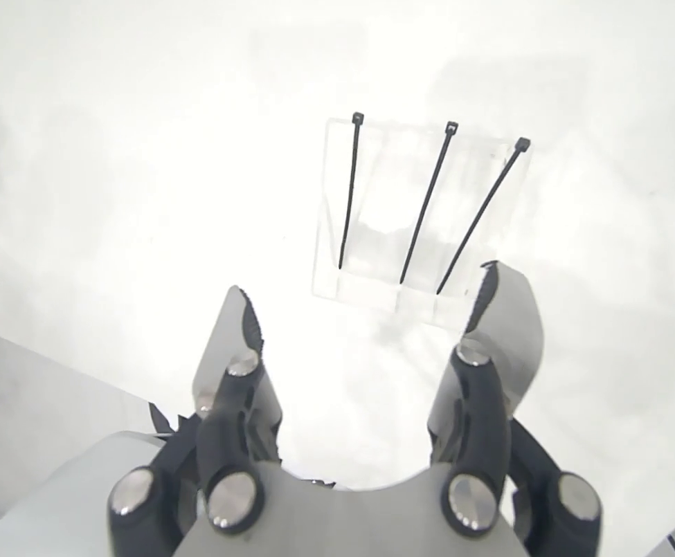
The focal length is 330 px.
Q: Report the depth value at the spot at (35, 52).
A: Roughly 0.243m.
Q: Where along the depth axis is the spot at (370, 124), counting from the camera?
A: Roughly 0.181m.
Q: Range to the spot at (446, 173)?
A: Roughly 0.175m.
